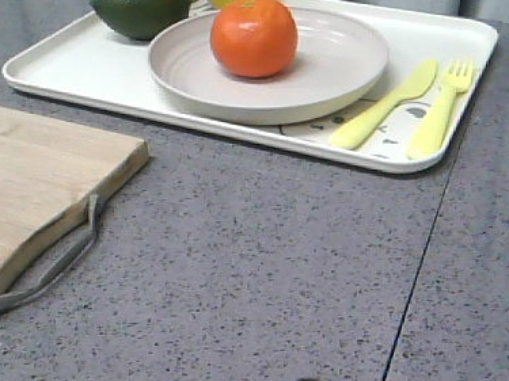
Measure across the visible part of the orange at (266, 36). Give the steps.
Physical size ≈ 7.0 cm
Opposite edges: (211, 36), (297, 36)
Size in pixels = 297 - 211 = 86 px
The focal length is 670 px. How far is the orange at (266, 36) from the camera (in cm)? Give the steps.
Distance = focal length * physical size / size in pixels = 670 * 7.0 / 86 = 54.5 cm
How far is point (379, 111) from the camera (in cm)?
51.1
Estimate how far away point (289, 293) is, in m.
0.372
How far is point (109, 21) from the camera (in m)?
0.610
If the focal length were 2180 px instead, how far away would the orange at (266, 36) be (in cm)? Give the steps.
Distance = focal length * physical size / size in pixels = 2180 * 7.0 / 86 = 177.4 cm
